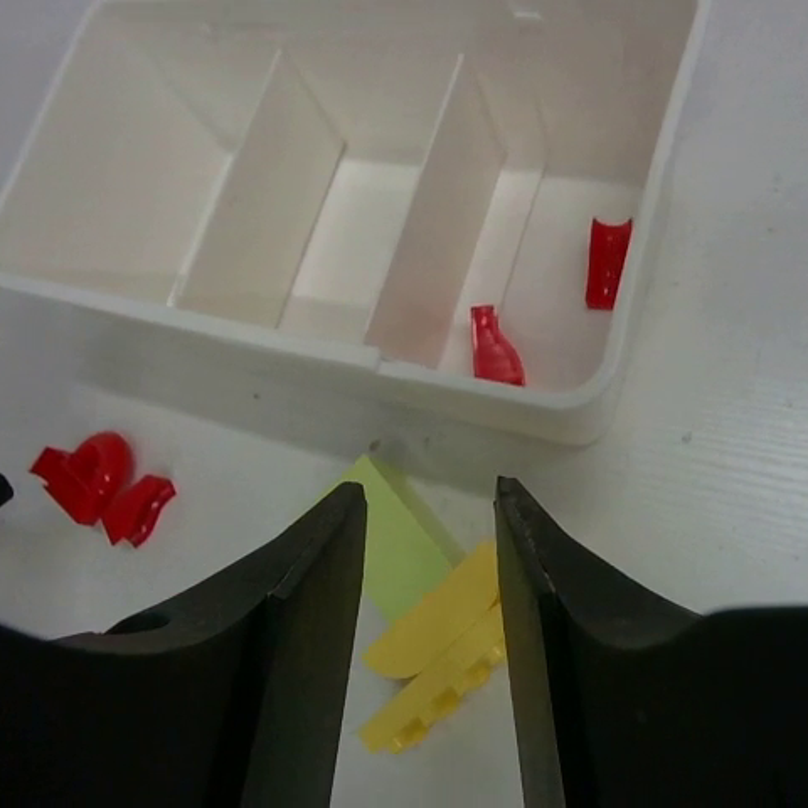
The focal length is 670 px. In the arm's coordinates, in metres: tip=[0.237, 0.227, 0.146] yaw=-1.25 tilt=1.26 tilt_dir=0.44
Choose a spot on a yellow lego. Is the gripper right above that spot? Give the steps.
Yellow lego: pixel (440, 648)
Spot straight below the gripper: (547, 563)
Offset right in the picture ≈ -0.033 m
Offset up in the picture ≈ -0.031 m
Picture right, in the arm's axes = (cos(yaw), sin(yaw)) = (cos(-1.25), sin(-1.25)) = (0.315, -0.949)
Picture up, in the arm's axes = (-sin(yaw), cos(yaw)) = (0.949, 0.315)
Move = offset right · picture right + offset up · picture up = -0.033 · (0.315, -0.949) + (-0.031) · (0.949, 0.315) = (-0.040, 0.022) m
Target = tip + move = (0.237, 0.227) + (-0.040, 0.022) = (0.197, 0.249) m
Length of the move = √((-0.040)² + 0.022²) = 0.046 m
Lined up (within 0.02 m)? 0.046 ≥ 0.02, so no
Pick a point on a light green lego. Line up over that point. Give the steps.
Light green lego: pixel (401, 537)
Spot straight below the gripper: (547, 563)
Offset right in the picture ≈ -0.046 m
Offset up in the picture ≈ 0.007 m
Picture right, in the arm's axes = (cos(yaw), sin(yaw)) = (cos(-1.25), sin(-1.25)) = (0.315, -0.949)
Picture up, in the arm's axes = (-sin(yaw), cos(yaw)) = (0.949, 0.315)
Move = offset right · picture right + offset up · picture up = -0.046 · (0.315, -0.949) + 0.007 · (0.949, 0.315) = (-0.008, 0.046) m
Target = tip + move = (0.237, 0.227) + (-0.008, 0.046) = (0.229, 0.273) m
Length of the move = √((-0.008)² + 0.046²) = 0.047 m
Already lined up (within 0.02 m)? 0.047 ≥ 0.02, so no
